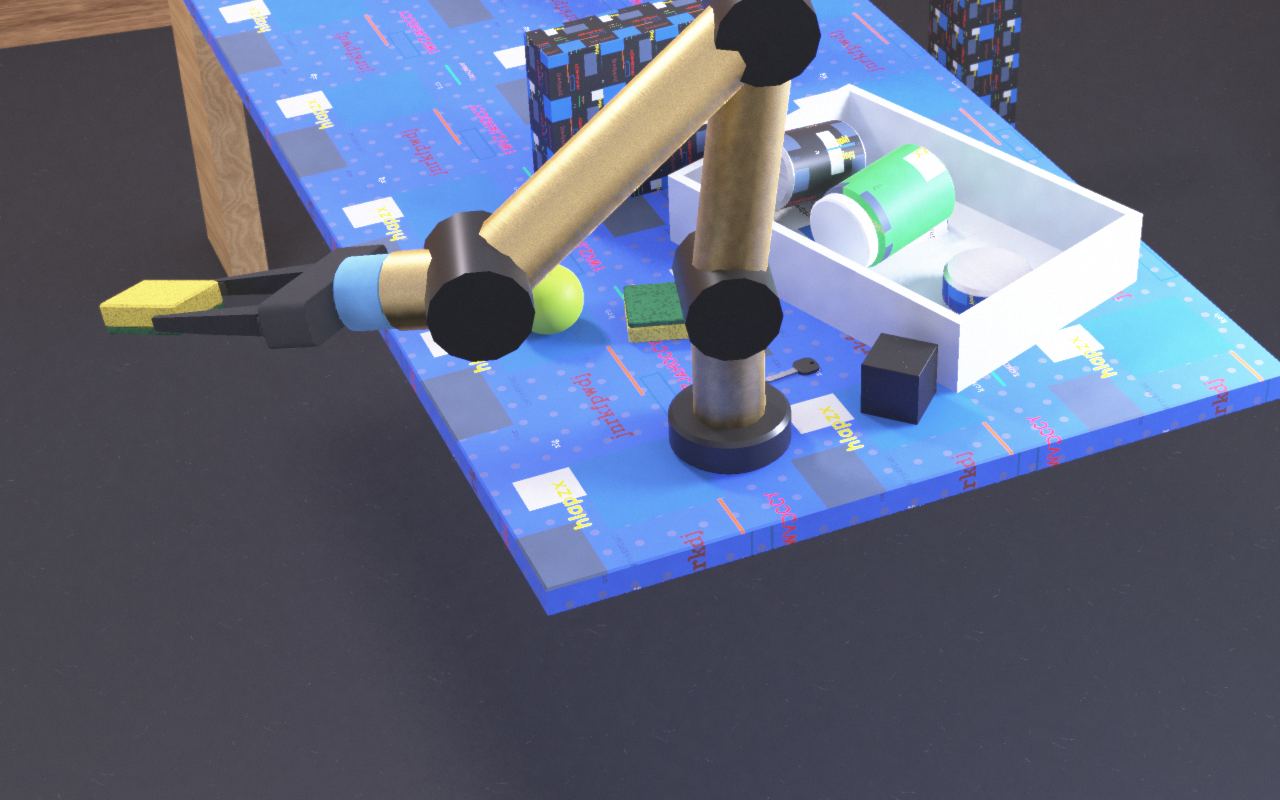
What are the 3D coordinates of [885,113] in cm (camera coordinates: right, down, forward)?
(25.2, -29.5, 247.3)

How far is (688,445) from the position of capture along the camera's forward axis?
2.093 m

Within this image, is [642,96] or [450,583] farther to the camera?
[450,583]

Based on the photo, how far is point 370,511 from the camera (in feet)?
11.252

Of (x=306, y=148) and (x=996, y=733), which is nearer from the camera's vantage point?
(x=306, y=148)

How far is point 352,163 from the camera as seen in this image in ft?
8.427

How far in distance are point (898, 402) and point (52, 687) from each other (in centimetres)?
147.1

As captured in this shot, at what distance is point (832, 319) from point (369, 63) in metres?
0.754

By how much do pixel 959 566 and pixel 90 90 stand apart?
207.6cm

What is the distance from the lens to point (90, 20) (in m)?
4.673

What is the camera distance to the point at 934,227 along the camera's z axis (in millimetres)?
2338

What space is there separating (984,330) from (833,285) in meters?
0.159

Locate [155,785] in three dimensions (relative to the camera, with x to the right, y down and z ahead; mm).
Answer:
(-603, 480, 2996)

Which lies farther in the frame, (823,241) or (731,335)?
(823,241)

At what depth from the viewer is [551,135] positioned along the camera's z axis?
2.408 m

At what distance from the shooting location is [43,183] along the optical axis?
4230 millimetres

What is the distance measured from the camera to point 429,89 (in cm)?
269.7
